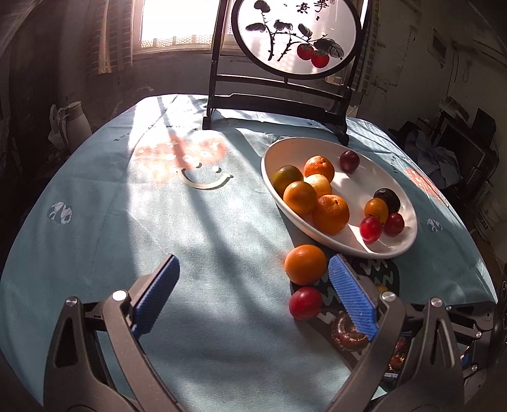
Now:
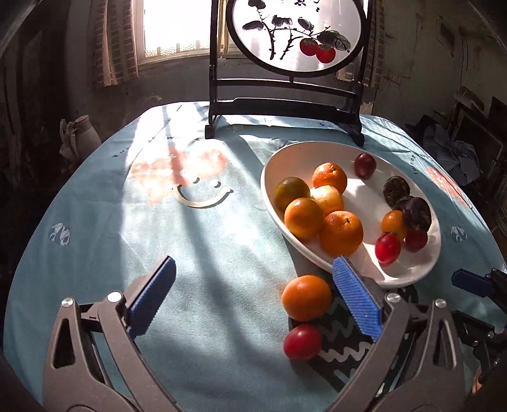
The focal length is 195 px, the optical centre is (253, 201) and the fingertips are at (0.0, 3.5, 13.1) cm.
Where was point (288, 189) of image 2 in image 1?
[286, 175]
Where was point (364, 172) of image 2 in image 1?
[348, 167]
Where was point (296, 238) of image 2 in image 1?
[295, 214]
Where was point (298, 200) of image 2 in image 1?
[295, 183]
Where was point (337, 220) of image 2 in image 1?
[327, 201]
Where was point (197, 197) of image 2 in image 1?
[201, 180]
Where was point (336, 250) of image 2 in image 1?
[327, 227]
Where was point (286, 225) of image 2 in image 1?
[286, 203]
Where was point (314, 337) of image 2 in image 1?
[314, 297]
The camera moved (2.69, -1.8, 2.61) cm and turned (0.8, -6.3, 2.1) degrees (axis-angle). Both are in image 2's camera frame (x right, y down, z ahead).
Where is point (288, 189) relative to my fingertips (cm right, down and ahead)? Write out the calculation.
In image 1: (286, 175)
Lens distortion: small
Corrected for the turn = (286, 175) rotated by (-0.8, 6.3, -2.1) degrees = (308, 176)
Parallax in x = 308 - 288 = 20 px
Pixels from centre = 308 - 253 = 55 px
Depth = (focal length * move right - pixels from centre * move ahead) / parallax = (195 * 2.69 - 55 * 2.61) / 20 = (524.55 - 143.55) / 20 = 381 / 20 = 19.1 cm
Right of the camera = (x - centre x) * depth / focal length = (288 - 253) * 19.1 / 195 = 3.4 cm
Down from the camera = (y - centre y) * depth / focal length = (189 - 201) * 19.1 / 195 = -1.2 cm
Offset = (right, down, depth) - fingertips = (3.4, -1.2, 19.1) - (0.0, 3.5, 13.1) = (3.4, -4.7, 6.0) cm
Between the fingers? no
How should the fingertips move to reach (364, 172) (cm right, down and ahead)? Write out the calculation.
In image 1: (348, 167)
Lens distortion: too large to triangulate
Depth ≈ 27.3 cm
Right of the camera ≈ 17.6 cm
Down from the camera ≈ -4.5 cm
Offset = (right, down, depth) - fingertips = (17.6, -4.5, 27.3) - (0.0, 3.5, 13.1) = (17.6, -8.0, 14.2) cm
Between the fingers? no
